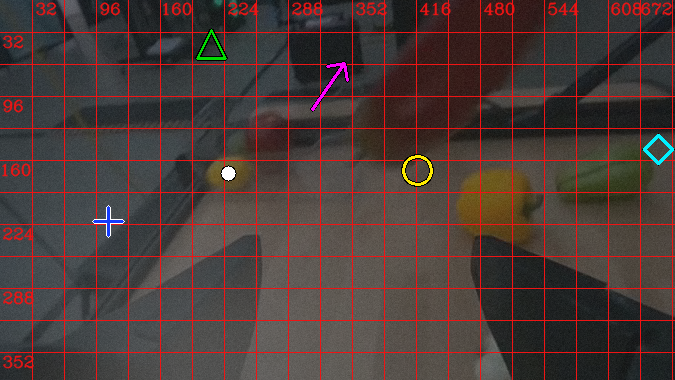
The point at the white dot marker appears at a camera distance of sixty-two centimetres.
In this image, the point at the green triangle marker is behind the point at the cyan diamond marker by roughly four hundred one centimetres.
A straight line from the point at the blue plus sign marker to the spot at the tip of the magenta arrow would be one hundred ninety-seven centimetres long.
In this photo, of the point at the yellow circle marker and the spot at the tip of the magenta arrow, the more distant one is the spot at the tip of the magenta arrow.
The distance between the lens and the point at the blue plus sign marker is two hundred twenty centimetres.
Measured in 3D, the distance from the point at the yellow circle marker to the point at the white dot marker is twenty-eight centimetres.
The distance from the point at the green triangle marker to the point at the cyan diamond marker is four hundred sixty-six centimetres.
